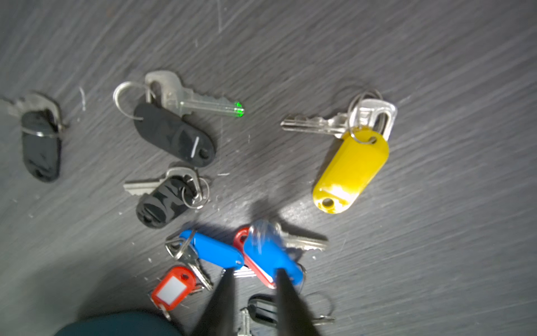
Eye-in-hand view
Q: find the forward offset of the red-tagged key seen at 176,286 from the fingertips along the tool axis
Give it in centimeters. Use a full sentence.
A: Along the tool axis, the red-tagged key seen at 176,286 sits beyond the tool tip by 3.3cm.
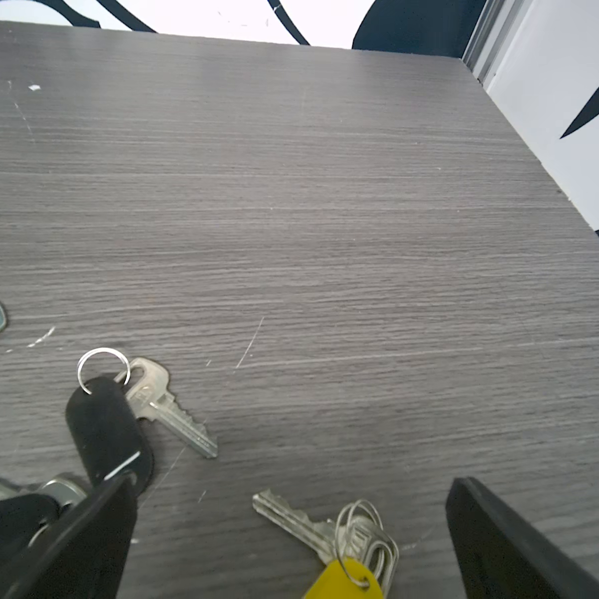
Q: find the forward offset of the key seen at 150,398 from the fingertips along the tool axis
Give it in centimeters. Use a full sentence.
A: Along the tool axis, the key seen at 150,398 sits beyond the tool tip by 4.8cm.
